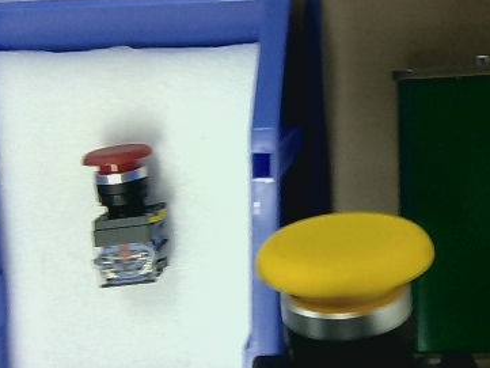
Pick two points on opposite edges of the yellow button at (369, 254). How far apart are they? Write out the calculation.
Physical size ≈ 4.1 cm
Edges: (260, 276), (431, 242)
Size in the image = sqrt((431 - 260)^2 + (276 - 242)^2) = 174 px
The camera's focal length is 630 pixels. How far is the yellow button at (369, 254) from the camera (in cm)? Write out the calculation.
Depth = focal length * physical size / size in the image = 630 * 4.1 / 174 = 14.8 cm
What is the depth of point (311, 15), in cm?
39.1
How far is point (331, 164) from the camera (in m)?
0.404
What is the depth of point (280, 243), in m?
0.152
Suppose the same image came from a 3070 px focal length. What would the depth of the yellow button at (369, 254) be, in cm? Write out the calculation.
Depth = focal length * physical size / size in the image = 3070 * 4.1 / 174 = 72.3 cm
